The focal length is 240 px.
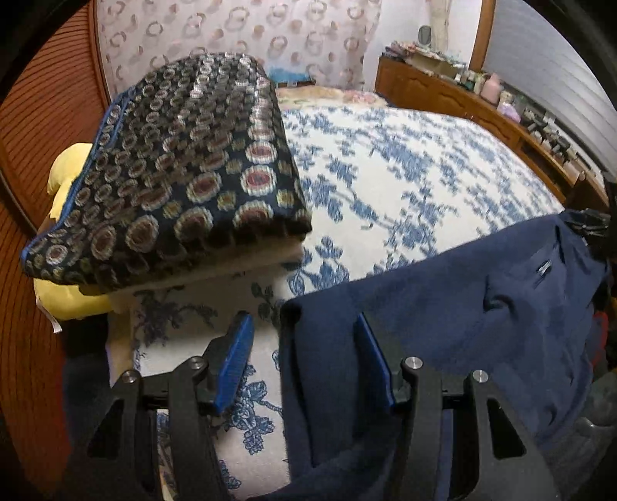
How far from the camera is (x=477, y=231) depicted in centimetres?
18.1

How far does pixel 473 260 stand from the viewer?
15.3 centimetres

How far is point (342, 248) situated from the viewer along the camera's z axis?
167 mm

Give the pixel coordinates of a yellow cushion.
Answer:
[69, 301]

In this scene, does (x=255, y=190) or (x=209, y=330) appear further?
(x=209, y=330)

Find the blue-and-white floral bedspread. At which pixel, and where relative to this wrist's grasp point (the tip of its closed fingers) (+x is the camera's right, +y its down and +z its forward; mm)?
(405,174), offset (105, -120, 93)

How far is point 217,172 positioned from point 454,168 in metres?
0.281

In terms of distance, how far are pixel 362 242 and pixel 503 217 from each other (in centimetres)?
19.2

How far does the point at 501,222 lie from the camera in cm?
19.4

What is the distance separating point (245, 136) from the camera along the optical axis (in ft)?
0.421

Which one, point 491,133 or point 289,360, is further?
point 491,133

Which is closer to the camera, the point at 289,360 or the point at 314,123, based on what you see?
the point at 289,360

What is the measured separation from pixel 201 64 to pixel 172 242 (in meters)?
0.252

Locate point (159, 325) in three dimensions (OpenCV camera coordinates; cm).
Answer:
(-9.2, 4.4, 12.4)

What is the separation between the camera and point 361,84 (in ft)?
5.641

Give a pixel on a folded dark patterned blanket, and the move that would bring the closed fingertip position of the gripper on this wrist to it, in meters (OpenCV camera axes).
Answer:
(174, 174), offset (-0.076, -0.082, -0.014)

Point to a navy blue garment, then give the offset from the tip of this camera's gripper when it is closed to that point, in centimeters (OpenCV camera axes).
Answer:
(444, 316), offset (8.8, 0.4, -0.1)

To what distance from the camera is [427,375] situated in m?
0.064

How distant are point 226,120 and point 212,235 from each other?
101 millimetres

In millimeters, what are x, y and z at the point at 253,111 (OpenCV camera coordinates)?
(-38, -105, 147)

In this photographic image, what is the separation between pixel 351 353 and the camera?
0.354 ft
